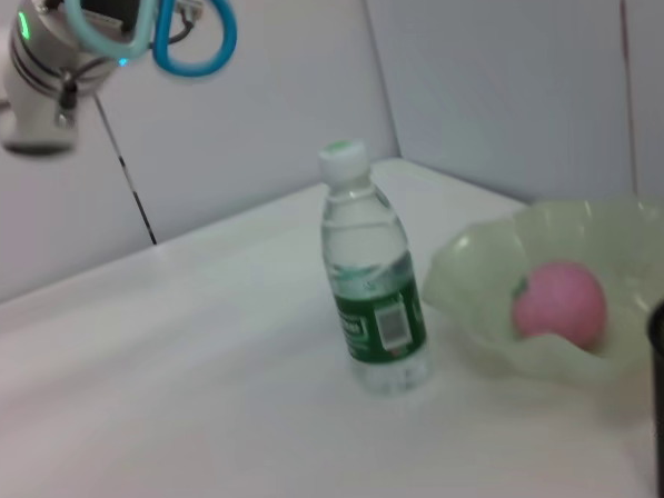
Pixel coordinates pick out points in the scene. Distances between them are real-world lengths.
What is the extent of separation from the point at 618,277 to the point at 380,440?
0.779ft

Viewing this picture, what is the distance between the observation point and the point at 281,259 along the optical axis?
729 millimetres

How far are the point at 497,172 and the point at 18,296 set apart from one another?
581 millimetres

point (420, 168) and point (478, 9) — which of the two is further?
point (420, 168)

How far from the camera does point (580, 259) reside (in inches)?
21.77

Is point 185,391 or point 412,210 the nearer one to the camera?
point 185,391

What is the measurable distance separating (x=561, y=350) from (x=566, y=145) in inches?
11.77

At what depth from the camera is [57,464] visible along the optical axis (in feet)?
1.638

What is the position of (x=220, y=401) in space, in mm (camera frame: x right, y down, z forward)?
(-85, 117, 520)

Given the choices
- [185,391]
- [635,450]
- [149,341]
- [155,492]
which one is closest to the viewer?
[635,450]

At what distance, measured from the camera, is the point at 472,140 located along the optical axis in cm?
77.4

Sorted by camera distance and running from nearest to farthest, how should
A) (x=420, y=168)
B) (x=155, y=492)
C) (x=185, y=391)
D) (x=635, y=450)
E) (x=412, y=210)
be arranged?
(x=635, y=450)
(x=155, y=492)
(x=185, y=391)
(x=412, y=210)
(x=420, y=168)

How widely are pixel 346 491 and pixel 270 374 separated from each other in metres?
0.150

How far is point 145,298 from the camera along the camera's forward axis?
0.722 metres

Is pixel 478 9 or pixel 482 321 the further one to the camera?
pixel 478 9

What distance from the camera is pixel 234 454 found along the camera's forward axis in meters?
0.463

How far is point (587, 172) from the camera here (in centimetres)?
62.7

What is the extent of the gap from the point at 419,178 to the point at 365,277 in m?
0.432

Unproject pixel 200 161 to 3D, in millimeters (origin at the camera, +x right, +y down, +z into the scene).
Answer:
(-166, -111, 858)

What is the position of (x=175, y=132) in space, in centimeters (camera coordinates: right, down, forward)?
(-19.2, -14.3, 83.1)

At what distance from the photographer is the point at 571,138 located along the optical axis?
2.055 ft

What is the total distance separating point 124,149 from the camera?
32.14 inches

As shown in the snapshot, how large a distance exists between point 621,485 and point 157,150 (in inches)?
25.33
